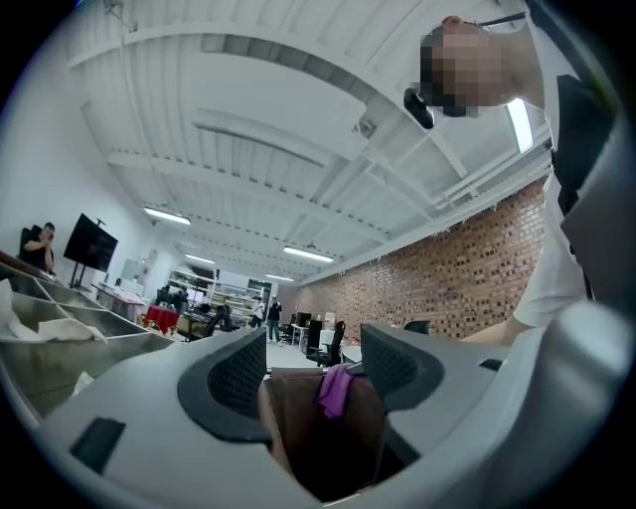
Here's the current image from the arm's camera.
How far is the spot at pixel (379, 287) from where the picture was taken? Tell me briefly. About 304cm.
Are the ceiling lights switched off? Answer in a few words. No, they are lit.
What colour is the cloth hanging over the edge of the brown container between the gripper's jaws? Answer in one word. Purple
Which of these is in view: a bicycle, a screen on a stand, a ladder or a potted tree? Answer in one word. Screen
